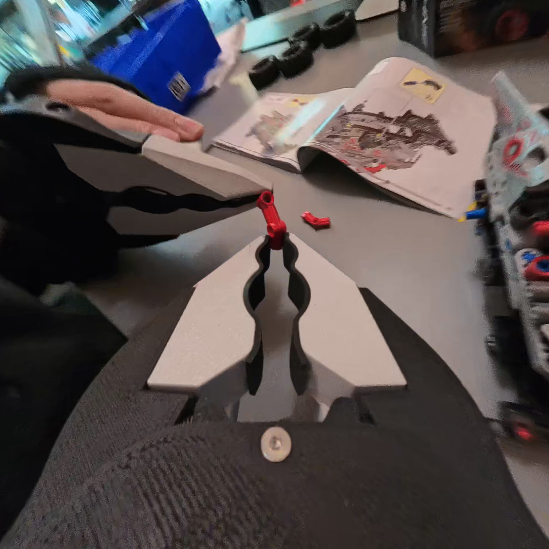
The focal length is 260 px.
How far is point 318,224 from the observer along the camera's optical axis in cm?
23.5

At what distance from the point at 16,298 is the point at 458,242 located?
0.37 meters

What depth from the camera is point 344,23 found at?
377mm

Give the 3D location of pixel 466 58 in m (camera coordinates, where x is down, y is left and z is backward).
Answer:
(-0.231, -0.205, -0.265)

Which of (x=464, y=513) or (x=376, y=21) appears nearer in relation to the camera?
(x=464, y=513)

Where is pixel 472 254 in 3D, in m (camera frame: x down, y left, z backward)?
(-0.014, -0.133, -0.176)

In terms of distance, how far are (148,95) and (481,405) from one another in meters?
0.61

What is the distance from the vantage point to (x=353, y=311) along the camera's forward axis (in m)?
0.09

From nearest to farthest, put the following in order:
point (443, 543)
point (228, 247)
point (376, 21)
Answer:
point (443, 543) → point (228, 247) → point (376, 21)

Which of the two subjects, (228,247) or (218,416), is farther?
(228,247)

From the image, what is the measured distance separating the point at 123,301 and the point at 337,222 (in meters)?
0.25

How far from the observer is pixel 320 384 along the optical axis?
7.1 centimetres

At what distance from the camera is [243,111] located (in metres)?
0.43

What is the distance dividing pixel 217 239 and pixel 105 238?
129 mm

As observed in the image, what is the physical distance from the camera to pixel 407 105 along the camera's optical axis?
228mm

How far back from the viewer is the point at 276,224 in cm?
13.6

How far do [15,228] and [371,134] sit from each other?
0.900 feet

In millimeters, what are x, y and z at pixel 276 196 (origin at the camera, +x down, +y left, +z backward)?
(-89, -2, -288)

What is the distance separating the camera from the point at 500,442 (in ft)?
0.43

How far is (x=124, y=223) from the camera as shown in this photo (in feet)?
0.53

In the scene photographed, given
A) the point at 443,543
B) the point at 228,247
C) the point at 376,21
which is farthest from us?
the point at 376,21

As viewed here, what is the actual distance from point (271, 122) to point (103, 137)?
303mm
